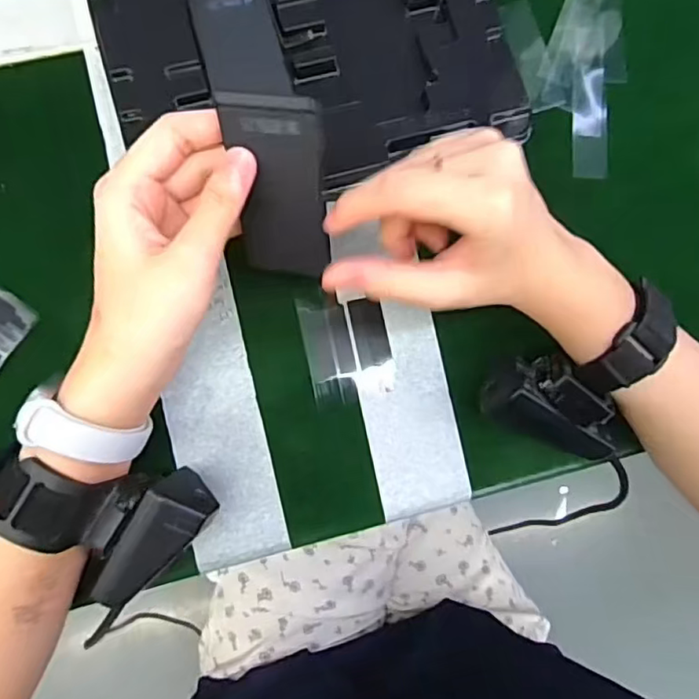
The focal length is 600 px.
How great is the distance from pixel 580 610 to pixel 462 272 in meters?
0.808

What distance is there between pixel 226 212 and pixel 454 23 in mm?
191

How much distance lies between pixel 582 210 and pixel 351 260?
0.190 m

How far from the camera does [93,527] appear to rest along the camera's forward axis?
284 mm

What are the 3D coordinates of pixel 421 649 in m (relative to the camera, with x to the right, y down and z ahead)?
(0.054, 0.225, 0.447)

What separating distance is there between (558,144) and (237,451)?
26.5 cm

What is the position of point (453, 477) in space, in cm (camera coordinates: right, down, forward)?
(6.0, 7.3, 34.2)

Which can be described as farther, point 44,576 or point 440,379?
point 440,379

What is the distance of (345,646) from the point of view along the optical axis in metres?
0.473

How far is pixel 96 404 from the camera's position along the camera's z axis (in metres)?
0.259

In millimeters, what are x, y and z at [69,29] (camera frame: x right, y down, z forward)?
(-162, -185, 345)

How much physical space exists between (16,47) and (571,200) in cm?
33.8

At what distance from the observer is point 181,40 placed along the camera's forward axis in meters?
0.332

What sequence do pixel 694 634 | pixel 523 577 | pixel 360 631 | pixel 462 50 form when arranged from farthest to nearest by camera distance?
pixel 523 577 > pixel 694 634 > pixel 360 631 > pixel 462 50

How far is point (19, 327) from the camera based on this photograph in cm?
33.0

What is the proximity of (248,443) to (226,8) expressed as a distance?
0.246m

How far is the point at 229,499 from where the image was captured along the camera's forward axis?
1.092ft

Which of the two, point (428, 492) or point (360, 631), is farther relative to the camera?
point (360, 631)

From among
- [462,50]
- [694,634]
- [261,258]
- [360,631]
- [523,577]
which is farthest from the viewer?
[523,577]

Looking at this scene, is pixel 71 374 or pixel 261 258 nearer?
pixel 71 374

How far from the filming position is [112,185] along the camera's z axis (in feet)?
0.831

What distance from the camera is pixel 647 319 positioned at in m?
0.285

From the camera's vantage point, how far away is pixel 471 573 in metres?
0.544
